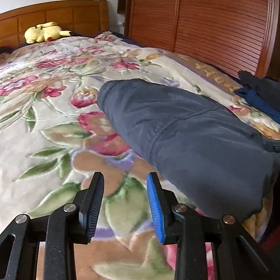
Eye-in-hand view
**Question:** What is the distance between the camera and the wardrobe near 209,12?
A. 1.36 m
B. 0.70 m
**Answer:** B

**Question:** Give the 3D distance separating the wardrobe near 209,12 and the spot at 154,60.
A. 0.33 m
B. 0.51 m
C. 0.79 m
D. 1.23 m
**Answer:** B

**Question:** camera to the spot at 84,106 distance pls
A. 0.42 m
B. 0.20 m
**Answer:** A

**Question:** camera to the spot at 18,142 distance pls
A. 0.28 m
B. 0.14 m
C. 0.57 m
D. 0.07 m
**Answer:** A

**Question:** What depth would a depth sensor at the camera report for the spot at 72,161?
A. 0.56 m
B. 0.27 m
**Answer:** B

**Question:** Depth estimate for the spot at 72,225, please.
A. 0.07 m
B. 0.10 m
**Answer:** A

**Question:** Is the distance from the camera to the spot at 154,60 smaller than the distance from the camera to the spot at 151,12?
A. Yes
B. No
**Answer:** A

